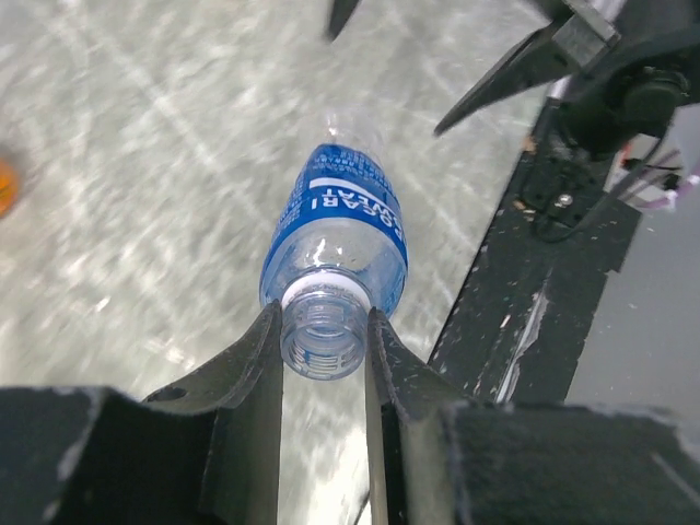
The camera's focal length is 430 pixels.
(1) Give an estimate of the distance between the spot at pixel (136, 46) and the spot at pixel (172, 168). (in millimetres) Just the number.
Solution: 124
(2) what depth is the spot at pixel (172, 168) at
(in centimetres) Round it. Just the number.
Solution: 37
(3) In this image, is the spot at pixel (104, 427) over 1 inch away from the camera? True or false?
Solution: true
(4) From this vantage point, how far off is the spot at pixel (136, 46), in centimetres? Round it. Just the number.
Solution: 38
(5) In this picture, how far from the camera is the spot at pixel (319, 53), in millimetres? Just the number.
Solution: 401
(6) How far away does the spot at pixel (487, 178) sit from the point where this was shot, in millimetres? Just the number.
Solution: 394
